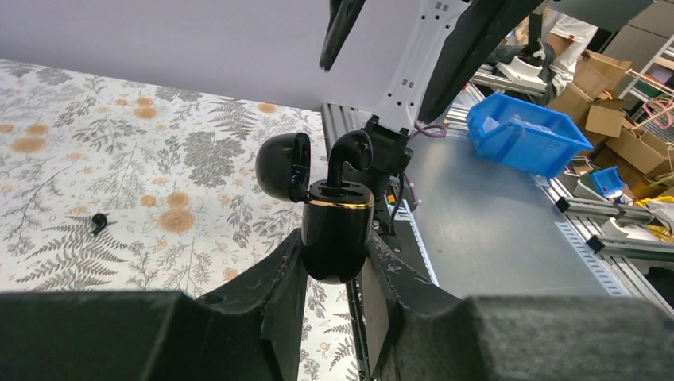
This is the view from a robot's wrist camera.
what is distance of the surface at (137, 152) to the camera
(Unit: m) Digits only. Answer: 0.55
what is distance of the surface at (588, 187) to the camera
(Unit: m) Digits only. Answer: 2.48
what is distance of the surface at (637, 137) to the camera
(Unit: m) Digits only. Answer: 2.65
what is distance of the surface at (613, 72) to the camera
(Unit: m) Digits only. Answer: 2.60
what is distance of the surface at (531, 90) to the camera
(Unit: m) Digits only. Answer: 1.30
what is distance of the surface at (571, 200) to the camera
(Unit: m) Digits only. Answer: 0.74
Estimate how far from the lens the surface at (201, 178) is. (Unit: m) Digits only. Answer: 0.55
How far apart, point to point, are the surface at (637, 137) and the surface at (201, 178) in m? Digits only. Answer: 3.35
